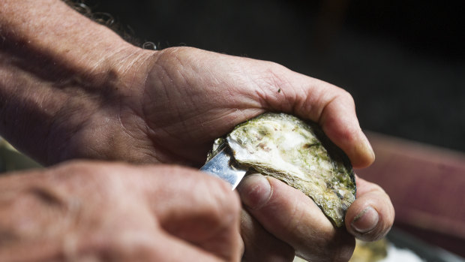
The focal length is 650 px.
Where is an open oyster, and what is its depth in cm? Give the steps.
Position in the image: (295, 159)
Opposite edges: (236, 126), (355, 194)
Size in the image = sqrt((355 - 236)^2 + (194 - 126)^2) = 137 px
Actual size: about 6.6 cm
Depth = focal length * actual size / size in the image = 650 * 6.6 / 137 = 31.3 cm
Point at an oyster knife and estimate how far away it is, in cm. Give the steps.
Position in the image: (224, 168)
Opposite edges: (210, 159), (241, 179)
Size in the image = sqrt((241 - 210)^2 + (179 - 159)^2) = 37 px
Actual size: about 1.7 cm
Depth = focal length * actual size / size in the image = 650 * 1.7 / 37 = 29.9 cm
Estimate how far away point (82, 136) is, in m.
0.345
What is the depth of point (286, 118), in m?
0.327
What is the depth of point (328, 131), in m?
0.323
